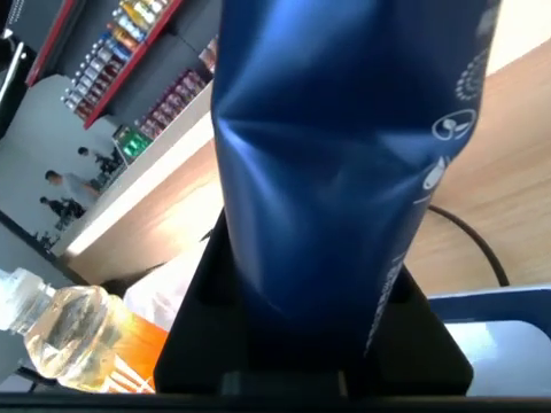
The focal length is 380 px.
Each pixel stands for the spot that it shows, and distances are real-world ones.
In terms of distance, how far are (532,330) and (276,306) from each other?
143mm

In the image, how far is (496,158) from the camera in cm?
31.4

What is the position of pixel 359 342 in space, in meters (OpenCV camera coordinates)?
(0.015, 0.024, 0.068)

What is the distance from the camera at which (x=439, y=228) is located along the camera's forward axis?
1.021 feet

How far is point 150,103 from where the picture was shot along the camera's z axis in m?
2.141

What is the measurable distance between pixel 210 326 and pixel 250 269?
0.024 m

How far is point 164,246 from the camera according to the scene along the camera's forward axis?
2.294ft

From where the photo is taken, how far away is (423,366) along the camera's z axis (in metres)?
0.070

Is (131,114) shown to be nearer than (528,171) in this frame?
No

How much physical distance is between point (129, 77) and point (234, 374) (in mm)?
2261

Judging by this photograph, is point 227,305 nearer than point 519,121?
Yes

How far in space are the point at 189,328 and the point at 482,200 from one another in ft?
0.939

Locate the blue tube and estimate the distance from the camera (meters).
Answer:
[346, 171], 0.048 meters

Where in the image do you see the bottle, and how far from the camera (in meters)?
(69, 333), 0.258 meters

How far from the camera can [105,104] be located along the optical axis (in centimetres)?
212.5

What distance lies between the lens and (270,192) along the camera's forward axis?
0.050m

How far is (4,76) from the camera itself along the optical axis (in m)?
3.806

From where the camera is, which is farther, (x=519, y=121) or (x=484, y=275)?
(x=519, y=121)

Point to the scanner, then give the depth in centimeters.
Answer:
(542, 344), 15.1 centimeters

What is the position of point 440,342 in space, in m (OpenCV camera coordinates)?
(0.032, 0.026, 0.074)
